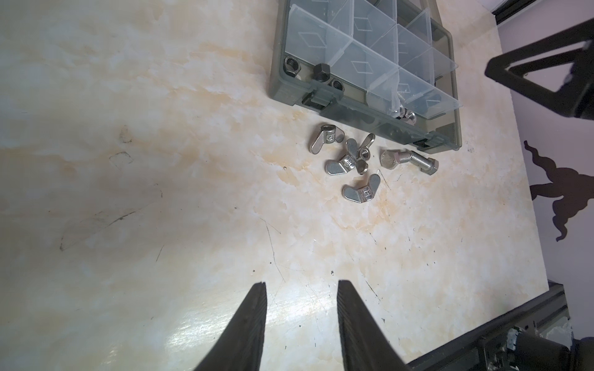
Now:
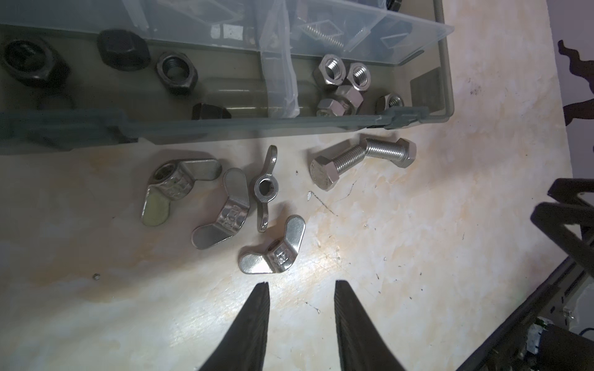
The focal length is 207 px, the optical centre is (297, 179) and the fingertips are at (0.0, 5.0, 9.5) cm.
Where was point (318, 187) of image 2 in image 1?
[384, 167]
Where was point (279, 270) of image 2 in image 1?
[364, 200]
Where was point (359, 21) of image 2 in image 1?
[420, 88]
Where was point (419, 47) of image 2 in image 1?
[443, 111]
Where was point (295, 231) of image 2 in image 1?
[375, 182]
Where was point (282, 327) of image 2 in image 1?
[356, 241]
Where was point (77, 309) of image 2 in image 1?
[275, 180]
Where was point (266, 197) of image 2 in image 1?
[365, 158]
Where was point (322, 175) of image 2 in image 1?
[391, 158]
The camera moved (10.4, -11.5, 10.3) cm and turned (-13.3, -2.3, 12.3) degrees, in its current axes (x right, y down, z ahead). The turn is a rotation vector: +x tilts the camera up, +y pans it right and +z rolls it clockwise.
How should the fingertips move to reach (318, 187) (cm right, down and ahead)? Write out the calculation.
Match in image 1: (384, 167)
Lens distortion: small
With the camera's turn undone = (384, 167) rotated by (13.3, 2.3, -12.3) degrees = (389, 96)
Disparity in y = 96 - 187 = -91 px
Pixels from centre = 96 - 179 = -83 px
Depth = (focal length × move down - pixels from centre × move ahead) / disparity = (207 × (-11.5) - (-83) × 10.3) / (-91) = (-2380.5 - (-854.9)) / (-91) = -1525.6 / (-91) = 16.8 cm
Right of the camera = (x - centre x) × depth / focal length = (318 - 297) × 16.8 / 207 = 1.7 cm
Down from the camera = (y - centre y) × depth / focal length = (187 - 179) × 16.8 / 207 = 0.6 cm
Offset = (right, down, depth) - fingertips = (1.7, 0.6, 16.8) - (0.0, 5.0, 9.5) = (1.7, -4.4, 7.3) cm
Between the fingers? no
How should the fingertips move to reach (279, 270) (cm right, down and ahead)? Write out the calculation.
Match in image 1: (364, 200)
Lens distortion: small
With the camera's turn undone = (364, 200) rotated by (13.3, 2.3, -12.3) degrees = (372, 136)
Disparity in y = 136 - 270 = -134 px
Pixels from centre = 136 - 179 = -43 px
Depth = (focal length × move down - pixels from centre × move ahead) / disparity = (207 × (-11.5) - (-43) × 10.3) / (-134) = (-2380.5 - (-442.9)) / (-134) = -1937.6 / (-134) = 14.5 cm
Right of the camera ≈ -1.3 cm
Down from the camera ≈ 5.9 cm
Offset = (right, down, depth) - fingertips = (-1.3, 5.9, 14.5) - (0.0, 5.0, 9.5) = (-1.3, 0.9, 5.0) cm
Between the fingers? no
